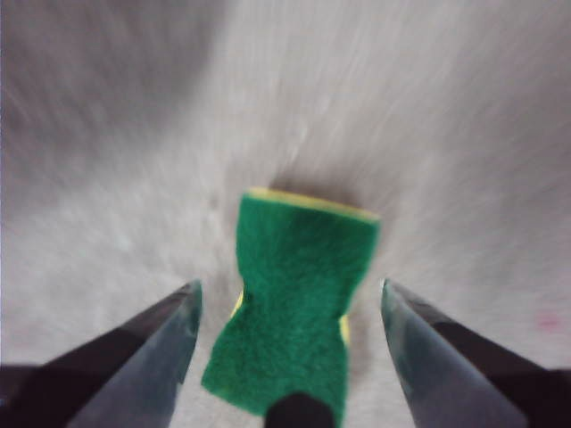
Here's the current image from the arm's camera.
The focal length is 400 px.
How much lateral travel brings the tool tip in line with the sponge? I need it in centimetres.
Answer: right 0.6
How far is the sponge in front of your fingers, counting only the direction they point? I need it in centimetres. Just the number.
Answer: 5.2
